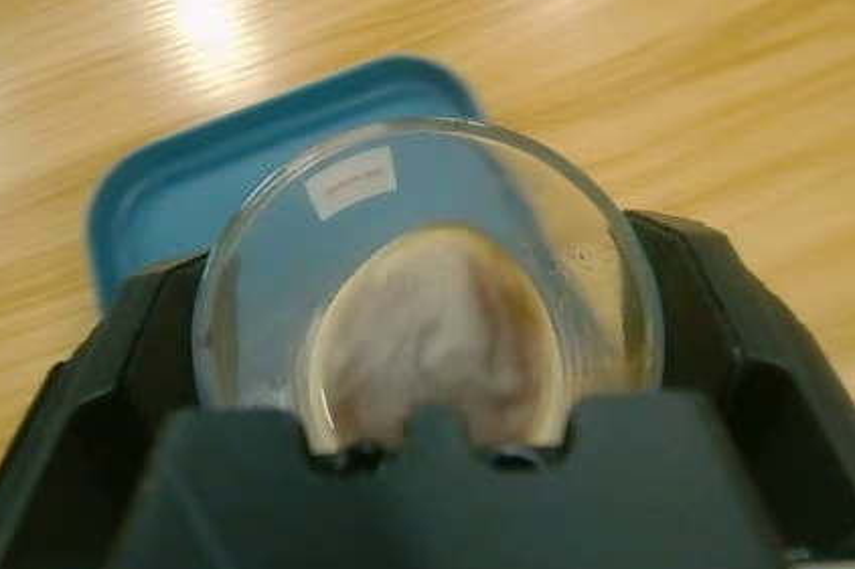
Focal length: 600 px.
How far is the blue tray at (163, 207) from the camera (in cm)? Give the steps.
Physical size ≈ 16.4 cm
Edge pixels: (89, 244), (442, 67)
Size in the image = √((442 - 89)² + (244 - 67)²) = 395 px
Depth = focal length × physical size / size in the image = 600 × 16.4 / 395 = 24.9 cm
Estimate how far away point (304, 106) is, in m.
0.256
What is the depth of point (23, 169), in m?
0.272
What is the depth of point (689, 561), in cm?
4.5
